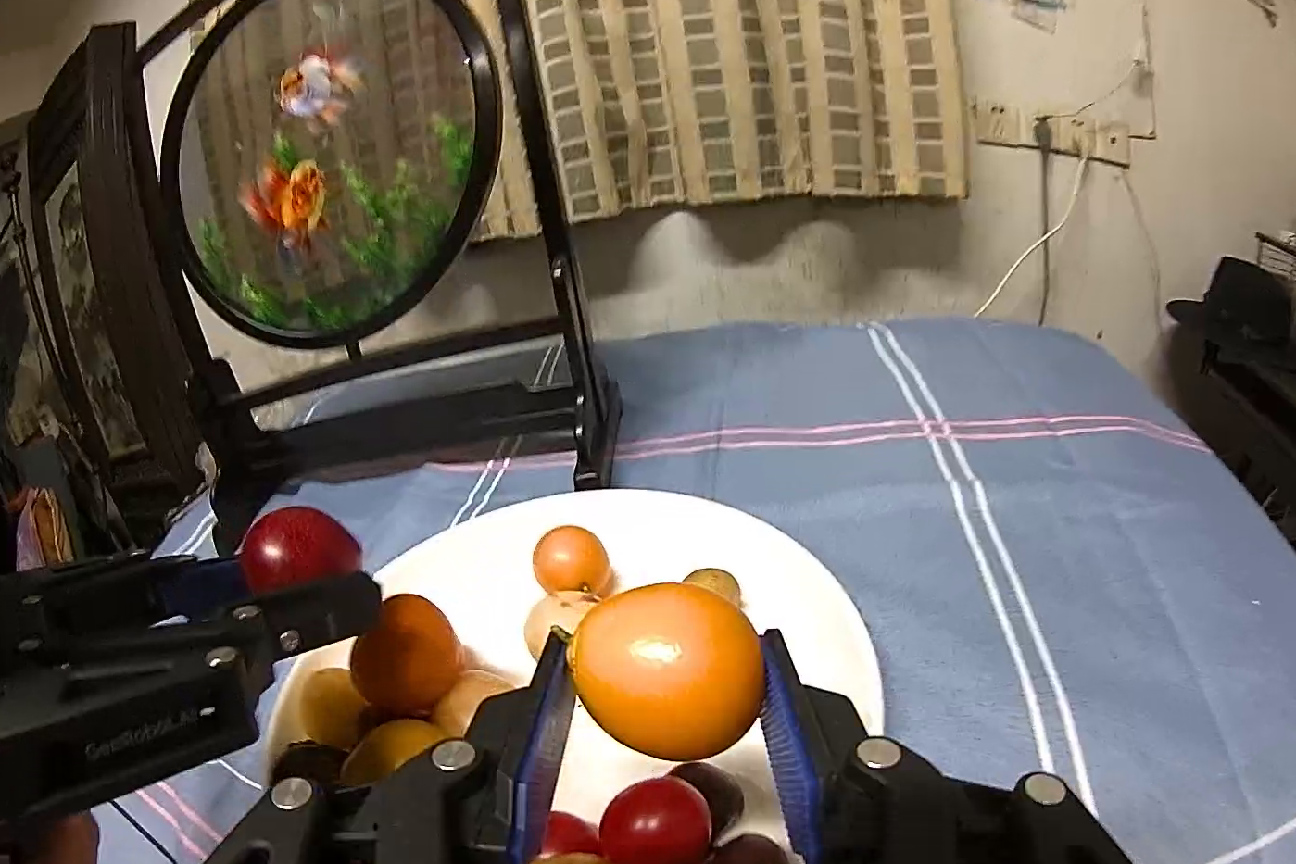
**Question:** Which should a helper touch first if told to work through the objects from right to left in this photo, the small red fruit near (293, 546) or the orange fruit near (668, 664)?
**Answer:** the orange fruit

**Question:** If a sheet were pulled sideways across the picture so it covered the orange fruit near (668, 664) before the small red fruit near (293, 546), which side would it come from, right or left?
**Answer:** right

